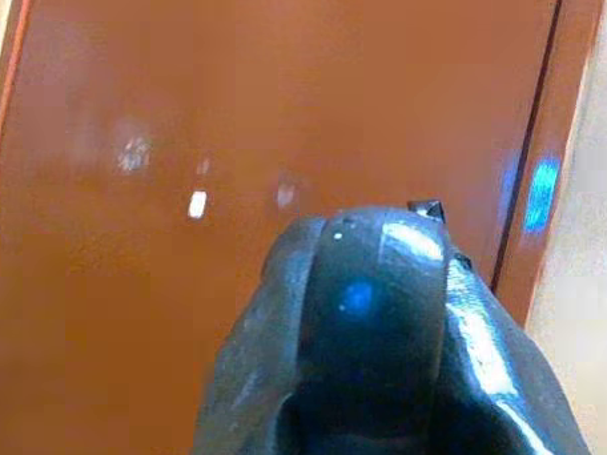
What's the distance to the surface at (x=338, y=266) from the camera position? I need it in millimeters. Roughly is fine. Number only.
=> 60
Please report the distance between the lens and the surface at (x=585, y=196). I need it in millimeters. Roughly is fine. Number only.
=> 655
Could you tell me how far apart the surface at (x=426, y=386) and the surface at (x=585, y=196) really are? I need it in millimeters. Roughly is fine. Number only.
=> 687
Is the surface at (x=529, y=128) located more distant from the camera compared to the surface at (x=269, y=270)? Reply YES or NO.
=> YES
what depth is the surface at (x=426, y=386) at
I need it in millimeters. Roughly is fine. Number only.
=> 59
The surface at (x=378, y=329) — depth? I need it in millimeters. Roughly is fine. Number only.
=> 57
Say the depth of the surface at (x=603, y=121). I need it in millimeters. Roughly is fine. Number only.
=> 664
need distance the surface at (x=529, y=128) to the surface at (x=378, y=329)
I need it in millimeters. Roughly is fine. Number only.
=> 732
